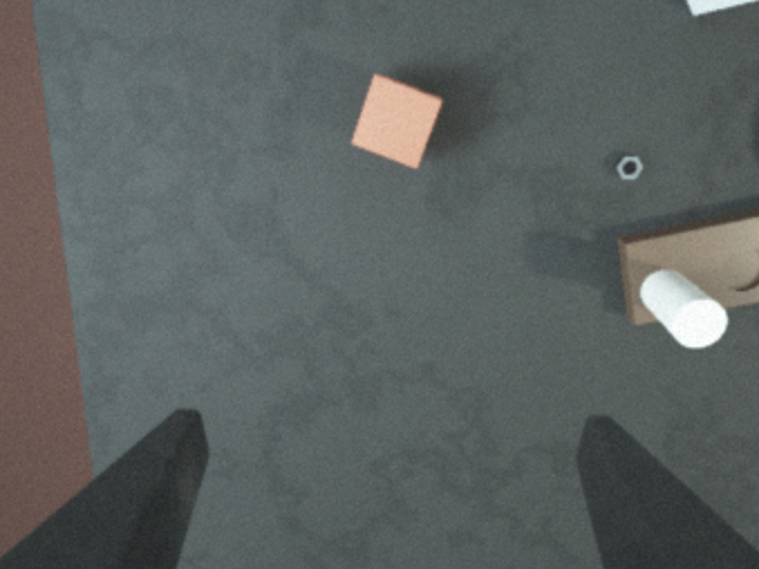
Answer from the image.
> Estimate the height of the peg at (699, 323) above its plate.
about 0.049 metres
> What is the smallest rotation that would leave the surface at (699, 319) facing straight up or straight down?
about 0 degrees
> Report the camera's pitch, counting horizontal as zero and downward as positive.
about 69 degrees
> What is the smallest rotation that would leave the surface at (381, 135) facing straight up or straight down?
about 0 degrees
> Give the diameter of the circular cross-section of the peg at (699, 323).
about 0.027 metres
